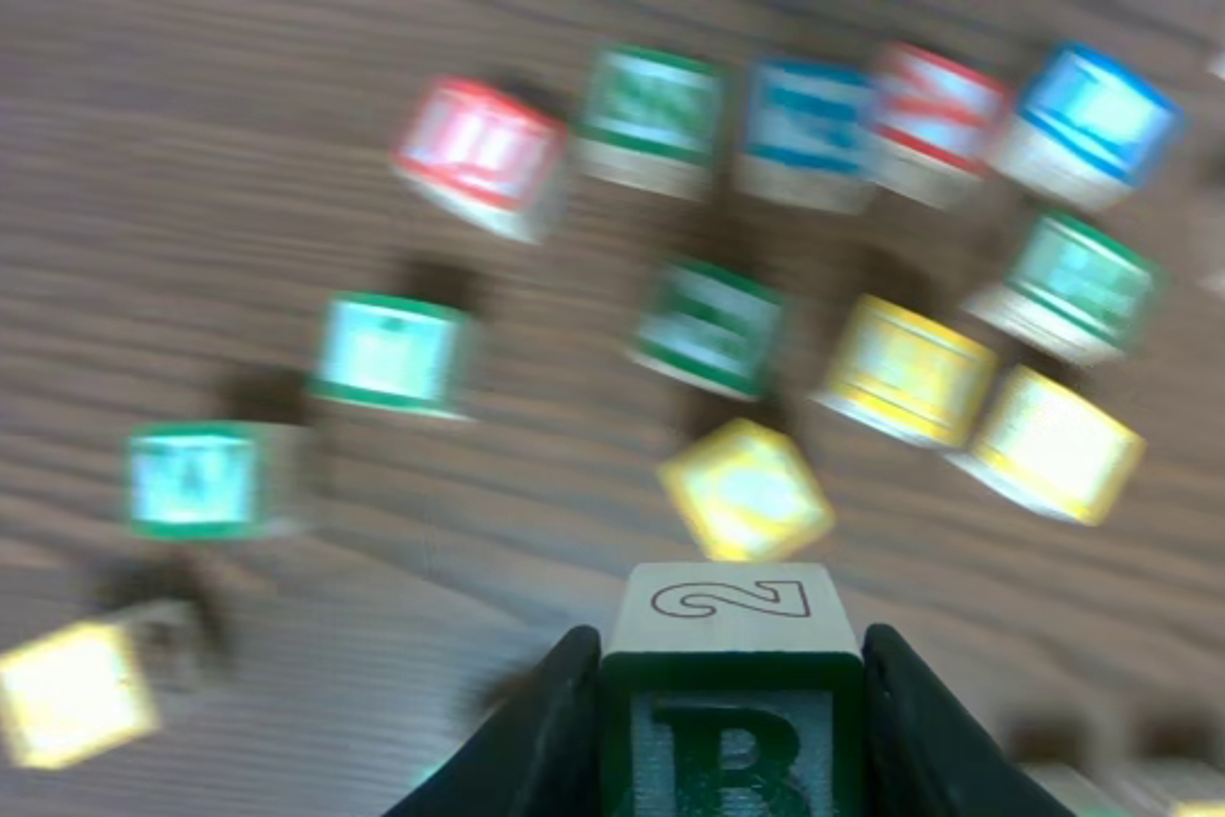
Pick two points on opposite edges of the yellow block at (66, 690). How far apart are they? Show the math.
Actual span ≈ 3.3 cm
Edges: (45, 636), (92, 754)
Span in pixels = √((92 - 45)² + (754 - 636)²) = 127 px
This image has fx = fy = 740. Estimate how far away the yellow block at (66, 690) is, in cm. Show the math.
Distance from the camera = focal length · actual span / span in pixels = 740 · 3.3 / 127 = 19.2 cm
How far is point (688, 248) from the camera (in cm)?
23.4
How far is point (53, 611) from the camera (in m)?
0.22
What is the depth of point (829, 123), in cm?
20.5
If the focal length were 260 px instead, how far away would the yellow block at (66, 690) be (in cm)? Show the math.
Distance from the camera = focal length · actual span / span in pixels = 260 · 3.3 / 127 = 6.8 cm
